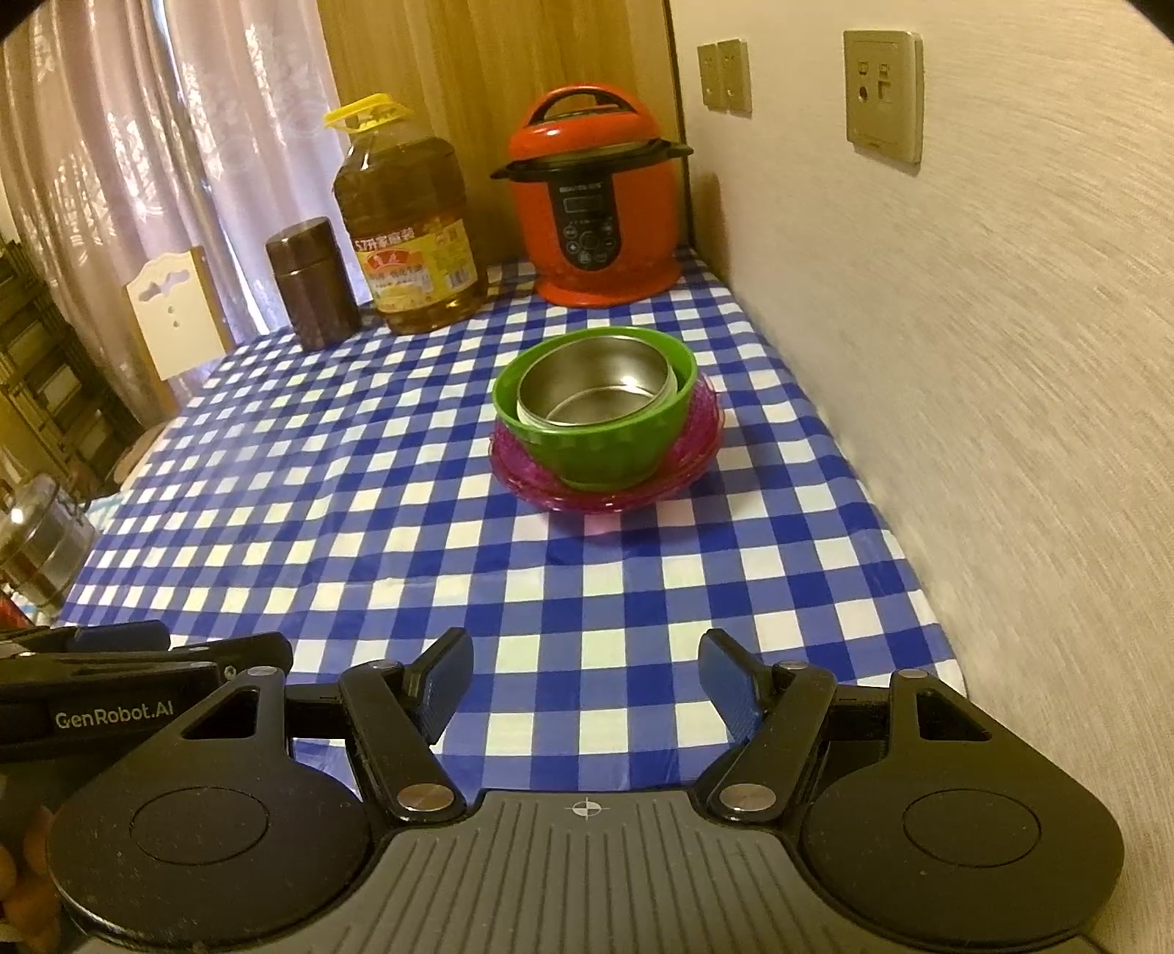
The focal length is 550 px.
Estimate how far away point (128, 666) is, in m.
0.098
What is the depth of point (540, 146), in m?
0.554
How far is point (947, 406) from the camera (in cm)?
27.1
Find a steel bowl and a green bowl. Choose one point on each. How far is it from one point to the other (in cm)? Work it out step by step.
Steel bowl: at (601, 379), depth ~ 43.7 cm
Green bowl: at (596, 459), depth ~ 36.2 cm
Difference in the image plane ~ 7.2 cm
Depth difference = 43.7 - 36.2 = 7.5 cm
Total distance = sqrt(difference in the image plane**2 + depth difference**2) = sqrt(7.2**2 + 7.5**2) = 10.4 cm
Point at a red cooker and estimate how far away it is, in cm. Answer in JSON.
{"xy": [593, 183], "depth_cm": 55.1}
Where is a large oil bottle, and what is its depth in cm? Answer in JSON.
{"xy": [397, 183], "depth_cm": 56.9}
